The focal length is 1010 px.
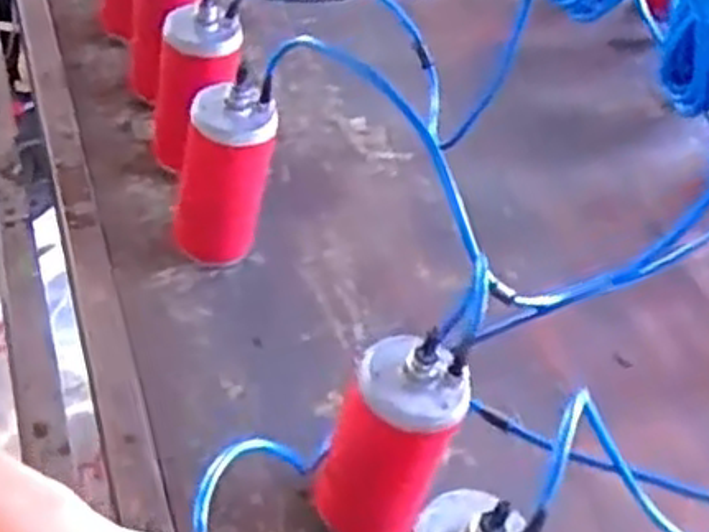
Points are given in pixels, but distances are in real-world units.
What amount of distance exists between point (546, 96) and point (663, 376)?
44.3 cm

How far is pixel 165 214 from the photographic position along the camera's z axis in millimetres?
991

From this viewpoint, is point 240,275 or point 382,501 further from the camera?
point 240,275

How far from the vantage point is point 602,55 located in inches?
54.50

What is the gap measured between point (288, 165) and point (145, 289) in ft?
0.772

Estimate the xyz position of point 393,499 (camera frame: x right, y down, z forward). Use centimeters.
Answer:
(2.7, 17.0, 77.0)

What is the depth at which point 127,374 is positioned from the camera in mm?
887

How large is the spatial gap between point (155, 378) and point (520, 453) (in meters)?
0.312

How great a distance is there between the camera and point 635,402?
97.7 centimetres

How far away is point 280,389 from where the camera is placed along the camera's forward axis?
35.11 inches

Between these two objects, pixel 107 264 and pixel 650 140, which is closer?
pixel 107 264

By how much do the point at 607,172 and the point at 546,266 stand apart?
28.5cm

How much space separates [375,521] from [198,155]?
33.3 cm

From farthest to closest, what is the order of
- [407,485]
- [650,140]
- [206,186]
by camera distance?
[650,140] → [206,186] → [407,485]

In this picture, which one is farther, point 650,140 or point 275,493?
point 650,140

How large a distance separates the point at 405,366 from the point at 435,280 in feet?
1.016

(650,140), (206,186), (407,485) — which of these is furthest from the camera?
(650,140)

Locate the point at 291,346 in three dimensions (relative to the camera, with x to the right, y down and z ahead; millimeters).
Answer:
(-57, 72, 922)

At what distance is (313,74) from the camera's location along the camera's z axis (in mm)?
1199

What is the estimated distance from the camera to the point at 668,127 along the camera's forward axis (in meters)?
1.233

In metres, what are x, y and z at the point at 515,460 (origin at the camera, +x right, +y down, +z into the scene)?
(0.128, 0.155, 0.862)

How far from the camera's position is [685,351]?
3.353 ft

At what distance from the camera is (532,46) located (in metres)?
1.356
